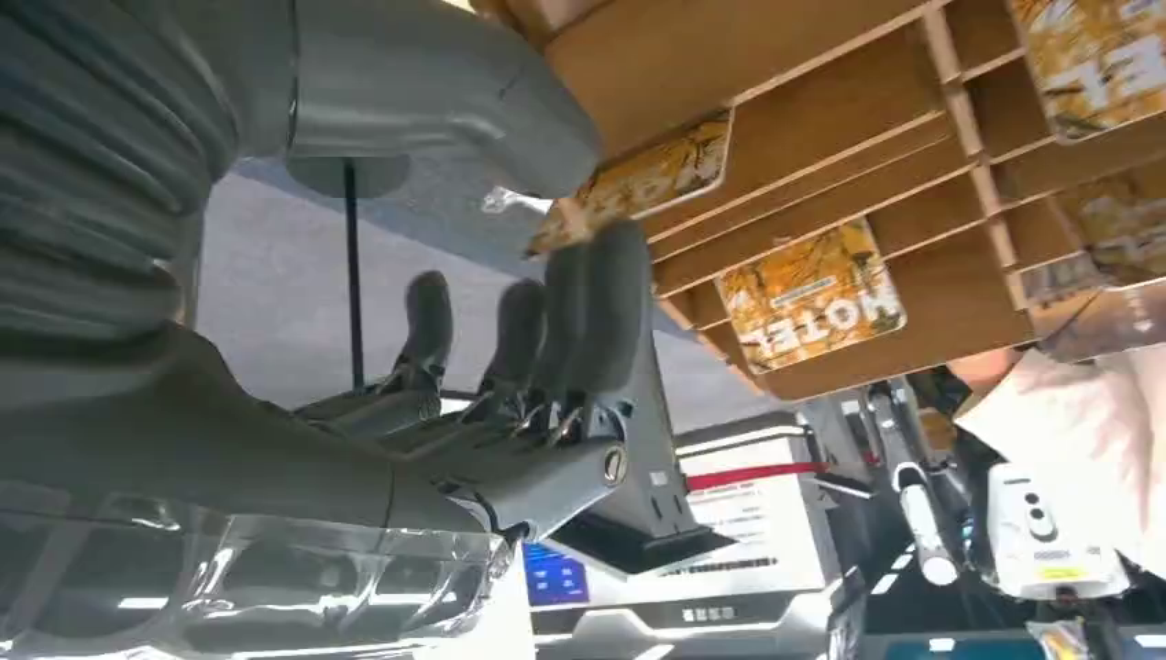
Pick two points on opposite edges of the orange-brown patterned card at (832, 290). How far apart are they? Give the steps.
Real span ≈ 5.4 cm
Edges: (734, 328), (887, 270)
Apparent span = √((887 − 734)² + (328 − 270)²) = 164 px
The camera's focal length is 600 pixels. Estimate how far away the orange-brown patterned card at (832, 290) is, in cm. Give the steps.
Depth = focal length × real span ÷ apparent span = 600 × 5.4 ÷ 164 = 19.8 cm
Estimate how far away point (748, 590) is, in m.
6.001
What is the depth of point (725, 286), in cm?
21.8
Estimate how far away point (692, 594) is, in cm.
605.0
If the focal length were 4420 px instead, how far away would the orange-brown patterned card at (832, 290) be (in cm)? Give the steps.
Depth = focal length × real span ÷ apparent span = 4420 × 5.4 ÷ 164 = 145.5 cm
